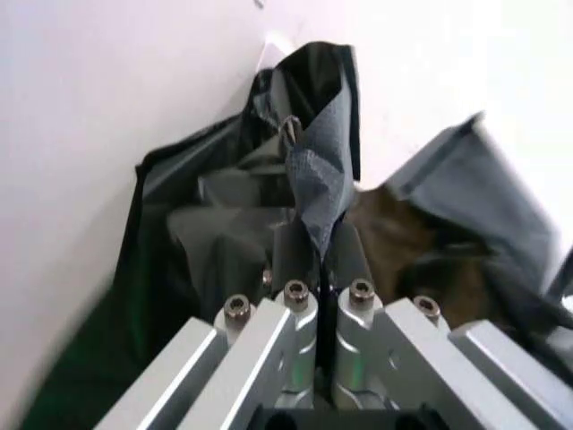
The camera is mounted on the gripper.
How far into the scene is the spot at <120, 114>, counting from the camera? Roughly is fine. Don't use digits.
=> Fifteen inches
What is the direct line distance between the spot at <220, 153> and the spot at <509, 45>? Roughly is fine. Don't use digits.
=> Twenty-nine inches
how much behind the spot at <124, 76> is the spot at <509, 45>
Roughly is fine. Don't use digits.
=> Fourteen inches
Do you think the spot at <378, 25> or the spot at <63, 228> is closer to the camera?
=> The spot at <63, 228>
Estimate the true distance between the spot at <63, 228> and the spot at <120, 114>. Roughly is fine. Don't use digits.
=> Five inches
For this image, determine the depth of the spot at <220, 153>. Roughly is fine. Don't use digits.
=> Sixteen inches
Is the gap between the camera and the spot at <205, 44> smaller than 8 inches? Return a boolean.
=> False
